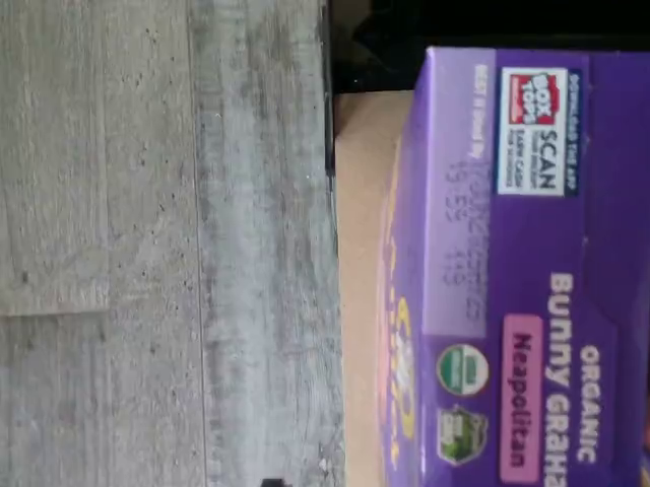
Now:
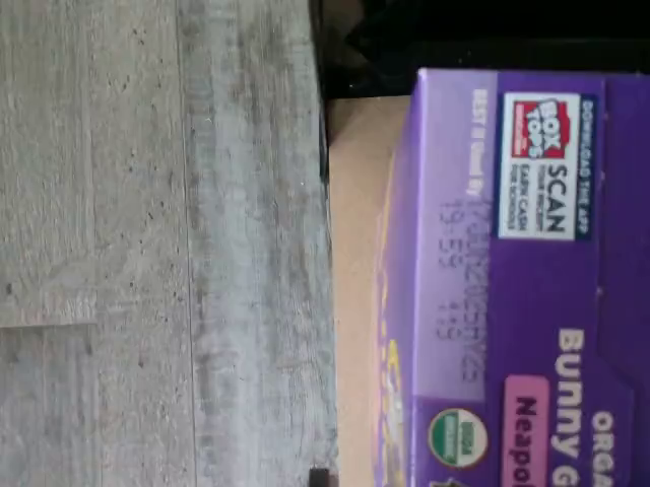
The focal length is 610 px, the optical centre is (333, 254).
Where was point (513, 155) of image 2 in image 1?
[510, 122]
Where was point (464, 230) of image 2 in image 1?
[468, 188]
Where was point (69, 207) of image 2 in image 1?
[83, 199]
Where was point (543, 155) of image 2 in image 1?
[536, 122]
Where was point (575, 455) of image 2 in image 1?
[566, 384]
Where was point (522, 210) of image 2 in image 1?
[518, 169]
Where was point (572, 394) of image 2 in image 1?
[562, 330]
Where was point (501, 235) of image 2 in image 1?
[500, 192]
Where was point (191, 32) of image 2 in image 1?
[201, 32]
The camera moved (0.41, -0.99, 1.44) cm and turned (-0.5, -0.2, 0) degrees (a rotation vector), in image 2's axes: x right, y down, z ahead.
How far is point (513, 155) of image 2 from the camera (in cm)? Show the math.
Match in image 1: (510, 122)
Lens distortion: small
With the camera's turn undone = (510, 122) rotated by (0.5, 0.2, 0) degrees = (513, 116)
Shift in y = 116 - 155 = -39 px
Pixels from centre = 116 - 254 = -138 px
Depth = (focal length * move down - pixels from centre * move ahead) / shift = (610 * (-0.99) - (-138) * 1.44) / (-39) = (-603.9 - (-198.72)) / (-39) = -405.18 / (-39) = 10.4 cm
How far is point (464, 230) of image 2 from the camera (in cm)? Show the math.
Match in image 1: (468, 188)
Lens distortion: small
With the camera's turn undone = (468, 188) rotated by (0.5, 0.2, 0) degrees = (470, 183)
Shift in y = 183 - 230 = -47 px
Pixels from centre = 183 - 254 = -71 px
Depth = (focal length * move down - pixels from centre * move ahead) / shift = (610 * (-0.99) - (-71) * 1.44) / (-47) = (-603.9 - (-102.24)) / (-47) = -501.66 / (-47) = 10.7 cm
